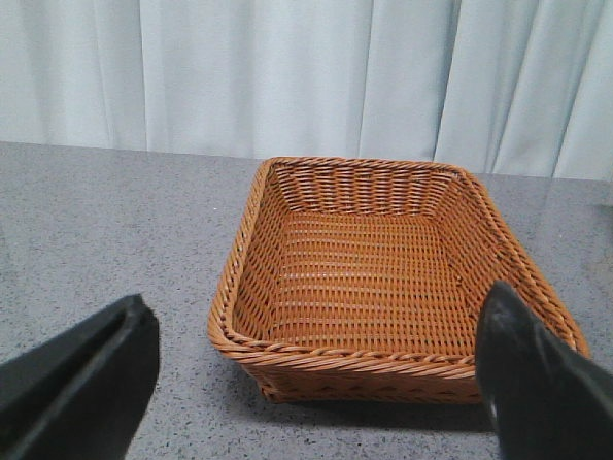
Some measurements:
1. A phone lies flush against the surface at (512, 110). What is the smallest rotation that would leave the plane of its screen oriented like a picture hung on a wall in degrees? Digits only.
4
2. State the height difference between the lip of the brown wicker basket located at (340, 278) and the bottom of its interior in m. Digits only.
0.057
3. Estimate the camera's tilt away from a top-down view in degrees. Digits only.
62
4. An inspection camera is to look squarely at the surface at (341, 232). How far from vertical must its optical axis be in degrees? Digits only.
1
